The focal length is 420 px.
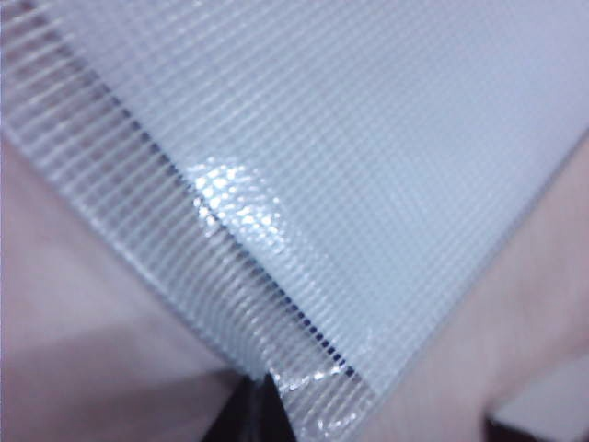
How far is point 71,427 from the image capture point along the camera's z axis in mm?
70

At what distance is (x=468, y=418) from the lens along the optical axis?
118mm

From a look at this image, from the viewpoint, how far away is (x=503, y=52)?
113 millimetres

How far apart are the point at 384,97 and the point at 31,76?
70mm

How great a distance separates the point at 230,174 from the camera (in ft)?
0.275

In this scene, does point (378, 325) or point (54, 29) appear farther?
point (378, 325)

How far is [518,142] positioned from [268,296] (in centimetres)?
8.4

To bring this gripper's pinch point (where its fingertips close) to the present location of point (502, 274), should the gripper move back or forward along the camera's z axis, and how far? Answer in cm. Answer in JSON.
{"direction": "forward", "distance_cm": 2.4}

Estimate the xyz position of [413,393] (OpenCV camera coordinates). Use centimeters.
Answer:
(2.9, 4.4, 10.7)

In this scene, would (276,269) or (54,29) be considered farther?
(276,269)

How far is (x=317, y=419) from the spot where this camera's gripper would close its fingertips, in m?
0.016

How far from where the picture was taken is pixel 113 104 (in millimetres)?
73

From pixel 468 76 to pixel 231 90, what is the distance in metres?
0.063

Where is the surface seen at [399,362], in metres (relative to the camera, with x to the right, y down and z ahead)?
(0.025, 0.036, 0.105)

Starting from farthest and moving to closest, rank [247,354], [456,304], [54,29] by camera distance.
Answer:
[456,304], [247,354], [54,29]

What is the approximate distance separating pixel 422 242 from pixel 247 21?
66 mm

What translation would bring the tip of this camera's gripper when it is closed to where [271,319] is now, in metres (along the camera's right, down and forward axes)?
(0.003, -0.015, -0.005)

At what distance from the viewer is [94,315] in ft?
0.232

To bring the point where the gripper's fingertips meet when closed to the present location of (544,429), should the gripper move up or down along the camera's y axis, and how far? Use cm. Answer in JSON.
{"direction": "down", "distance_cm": 2.7}

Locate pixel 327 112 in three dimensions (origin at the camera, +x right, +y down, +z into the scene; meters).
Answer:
(0.006, -0.023, 0.092)

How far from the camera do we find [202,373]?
0.082 m

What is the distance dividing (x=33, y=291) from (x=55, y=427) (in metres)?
0.023

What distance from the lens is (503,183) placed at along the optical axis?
0.118 metres

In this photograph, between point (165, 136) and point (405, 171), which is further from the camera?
point (405, 171)

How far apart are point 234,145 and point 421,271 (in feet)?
0.189

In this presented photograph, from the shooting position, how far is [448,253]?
111 mm

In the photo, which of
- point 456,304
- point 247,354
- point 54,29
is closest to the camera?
point 54,29
